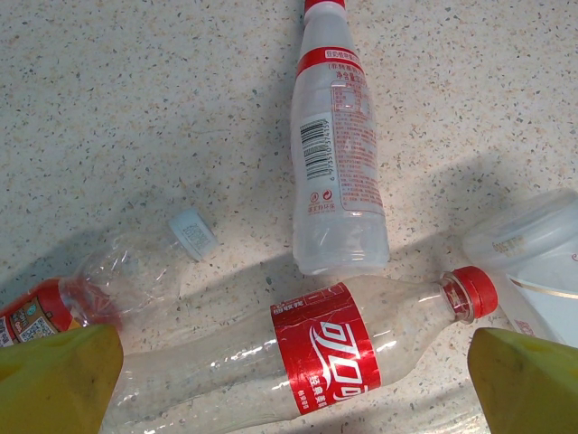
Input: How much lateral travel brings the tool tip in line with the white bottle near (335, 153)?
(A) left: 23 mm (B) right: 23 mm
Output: B
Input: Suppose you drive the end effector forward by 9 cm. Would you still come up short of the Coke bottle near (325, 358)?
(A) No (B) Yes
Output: A
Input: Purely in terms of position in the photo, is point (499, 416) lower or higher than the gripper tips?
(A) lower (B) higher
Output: A
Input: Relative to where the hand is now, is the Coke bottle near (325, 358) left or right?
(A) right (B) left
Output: A
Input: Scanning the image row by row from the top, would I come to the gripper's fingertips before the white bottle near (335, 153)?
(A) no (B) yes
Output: A
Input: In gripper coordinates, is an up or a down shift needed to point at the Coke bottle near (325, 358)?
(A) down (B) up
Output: A
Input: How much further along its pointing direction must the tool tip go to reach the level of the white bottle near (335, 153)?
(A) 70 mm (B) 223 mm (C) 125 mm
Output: C
